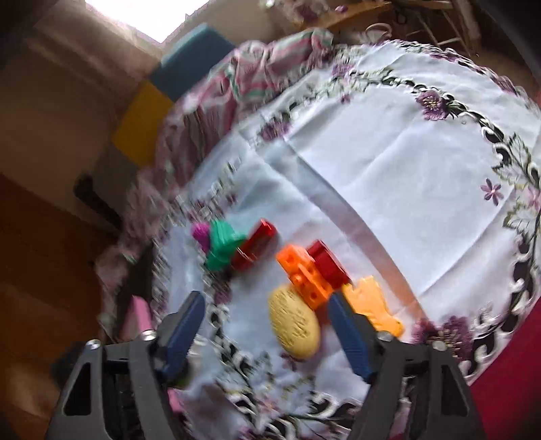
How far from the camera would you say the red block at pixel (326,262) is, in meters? Around 0.17 m.
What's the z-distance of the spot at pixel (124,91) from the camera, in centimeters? Around 67 cm.
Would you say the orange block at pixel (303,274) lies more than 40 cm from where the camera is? Nope.
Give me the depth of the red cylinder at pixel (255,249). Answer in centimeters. Around 26 cm.
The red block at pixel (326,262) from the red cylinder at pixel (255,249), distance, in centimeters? Around 11 cm.
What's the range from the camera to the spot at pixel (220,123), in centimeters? Around 49 cm.
